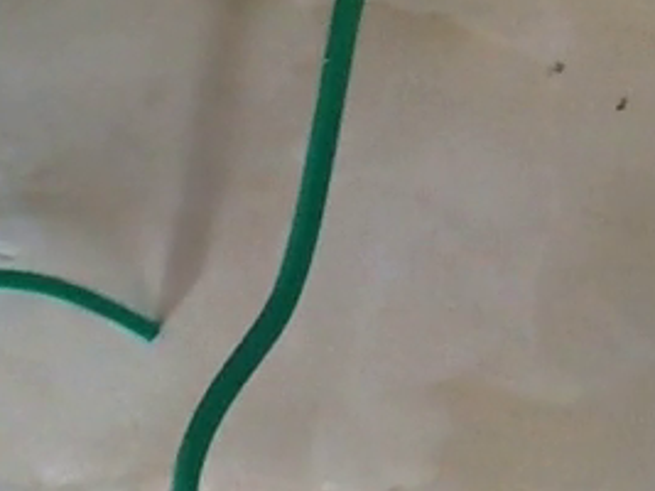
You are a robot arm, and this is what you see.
- Where along the depth axis is the spot at pixel (594, 482), counting from the camera?
- 12.5 cm
- Camera-to-spot at pixel (651, 234) range?
- 11.6 cm
- Depth to the spot at pixel (131, 450), please.
- 14.1 cm
- Estimate the camera's range to the spot at pixel (165, 150).
- 12.9 cm
- Could you estimate how far the spot at pixel (180, 347) is from the camera?
- 13.5 cm
- What's the distance between the spot at pixel (651, 234) and the spot at pixel (594, 482)?
- 3.2 cm
